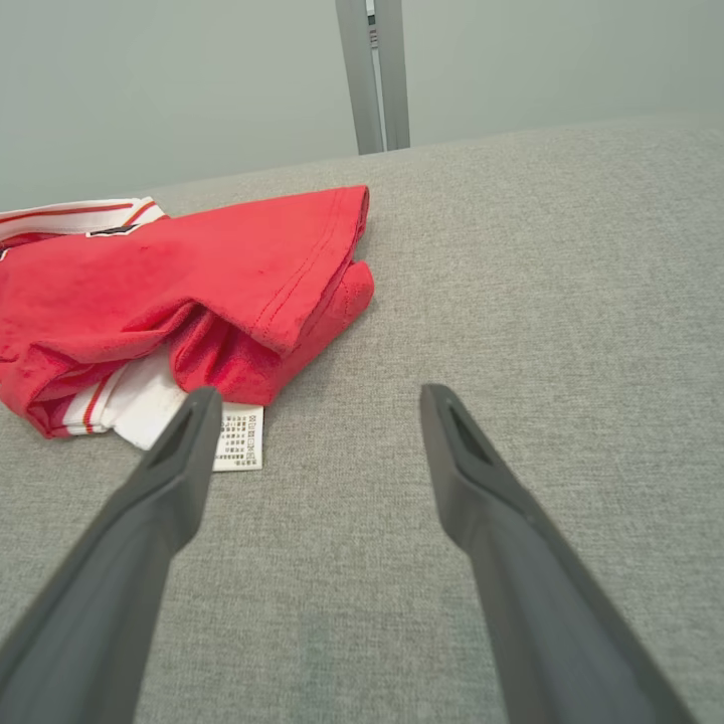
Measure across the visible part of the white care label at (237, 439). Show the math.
Real size ≈ 2.7 cm
Edge pixels: (237, 469), (239, 404)
Size in pixels = √((239 − 237)² + (469 − 404)²) = 65 px
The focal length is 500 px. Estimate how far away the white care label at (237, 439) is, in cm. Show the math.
Depth = focal length × real size / size in pixels = 500 × 2.7 / 65 = 20.8 cm
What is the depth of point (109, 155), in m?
0.760
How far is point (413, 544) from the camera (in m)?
0.172
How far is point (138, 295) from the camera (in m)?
0.251
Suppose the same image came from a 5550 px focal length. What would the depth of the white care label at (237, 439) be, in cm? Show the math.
Depth = focal length × real size / size in pixels = 5550 × 2.7 / 65 = 230.5 cm
